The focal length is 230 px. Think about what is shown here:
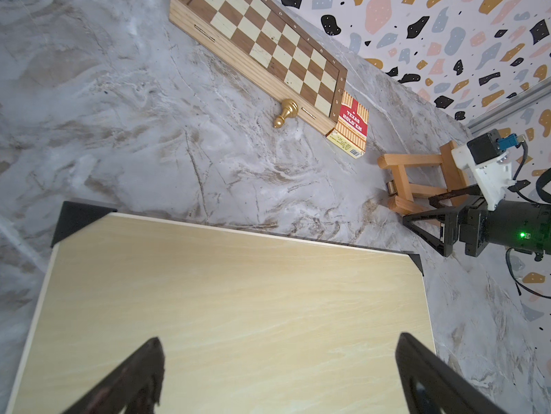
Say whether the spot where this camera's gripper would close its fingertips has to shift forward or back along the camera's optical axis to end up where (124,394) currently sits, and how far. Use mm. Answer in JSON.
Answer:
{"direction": "back", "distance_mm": 25}

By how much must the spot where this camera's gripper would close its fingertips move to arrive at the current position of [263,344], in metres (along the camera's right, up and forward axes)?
(-0.014, -0.072, 0.129)

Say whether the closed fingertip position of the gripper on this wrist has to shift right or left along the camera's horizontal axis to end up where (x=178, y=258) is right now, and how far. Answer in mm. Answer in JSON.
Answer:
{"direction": "left", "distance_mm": 90}

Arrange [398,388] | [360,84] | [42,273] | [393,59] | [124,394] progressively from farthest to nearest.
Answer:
1. [393,59]
2. [360,84]
3. [398,388]
4. [42,273]
5. [124,394]

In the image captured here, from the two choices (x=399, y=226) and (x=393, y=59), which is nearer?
(x=399, y=226)

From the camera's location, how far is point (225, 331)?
21.0 cm

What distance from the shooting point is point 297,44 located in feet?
1.112

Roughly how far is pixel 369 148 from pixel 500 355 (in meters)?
0.453

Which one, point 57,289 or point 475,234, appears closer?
point 57,289

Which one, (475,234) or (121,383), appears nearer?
(121,383)

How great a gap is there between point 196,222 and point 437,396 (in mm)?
209

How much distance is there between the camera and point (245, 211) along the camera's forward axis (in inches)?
10.08

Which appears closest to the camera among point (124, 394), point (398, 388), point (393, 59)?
point (124, 394)

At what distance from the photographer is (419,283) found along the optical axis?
35.6cm

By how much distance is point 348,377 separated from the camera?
25.4 cm

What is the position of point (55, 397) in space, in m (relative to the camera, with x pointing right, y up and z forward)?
(-0.145, -0.117, 0.151)

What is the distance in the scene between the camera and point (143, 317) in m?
0.185

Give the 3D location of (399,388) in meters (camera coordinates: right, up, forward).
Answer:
(0.159, -0.217, 0.282)

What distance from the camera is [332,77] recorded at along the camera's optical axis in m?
0.358

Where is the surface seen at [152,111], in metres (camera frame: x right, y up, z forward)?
(-0.124, 0.089, 0.240)

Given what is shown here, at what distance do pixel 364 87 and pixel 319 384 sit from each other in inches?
18.53

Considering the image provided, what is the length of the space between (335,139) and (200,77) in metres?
0.201

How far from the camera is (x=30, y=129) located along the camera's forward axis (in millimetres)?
189

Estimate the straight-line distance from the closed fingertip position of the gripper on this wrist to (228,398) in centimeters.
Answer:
15.0

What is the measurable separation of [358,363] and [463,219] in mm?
226

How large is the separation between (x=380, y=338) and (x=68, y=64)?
432mm

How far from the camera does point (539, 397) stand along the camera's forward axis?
1.485 feet
